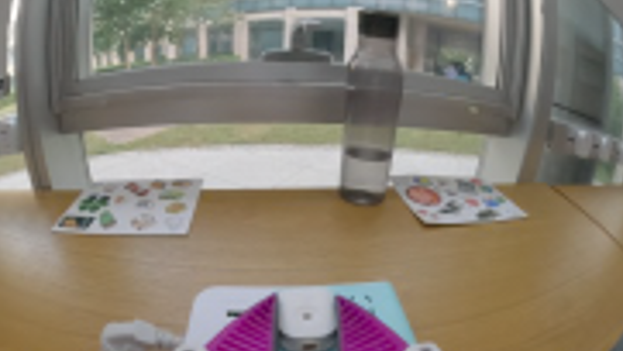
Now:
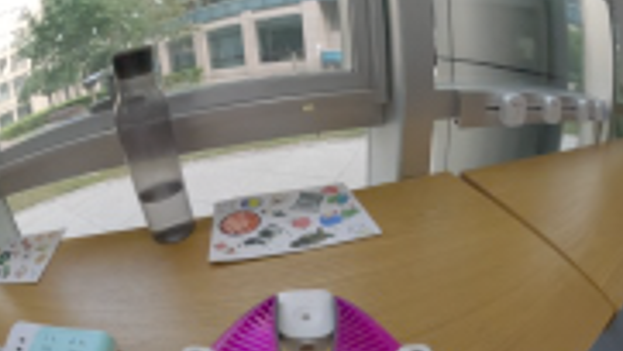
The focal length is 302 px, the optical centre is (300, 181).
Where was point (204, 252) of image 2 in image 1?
[412, 215]
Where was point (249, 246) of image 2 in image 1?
[445, 214]
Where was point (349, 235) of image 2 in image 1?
[508, 215]
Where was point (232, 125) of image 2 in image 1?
[413, 109]
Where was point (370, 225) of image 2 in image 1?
[517, 210]
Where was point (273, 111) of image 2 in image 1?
[446, 105]
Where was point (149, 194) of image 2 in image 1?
[367, 153]
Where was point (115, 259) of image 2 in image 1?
[307, 216]
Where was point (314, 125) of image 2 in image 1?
[469, 125]
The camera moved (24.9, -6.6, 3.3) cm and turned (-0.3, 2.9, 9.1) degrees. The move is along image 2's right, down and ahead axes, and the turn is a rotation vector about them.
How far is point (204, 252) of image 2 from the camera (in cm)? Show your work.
Match in image 1: (412, 215)
Lens distortion: too large to triangulate
Depth by eye ~ 35.6 cm
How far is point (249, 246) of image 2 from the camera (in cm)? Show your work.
Match in image 1: (445, 214)
Lens distortion: too large to triangulate
Depth by eye ~ 35.9 cm
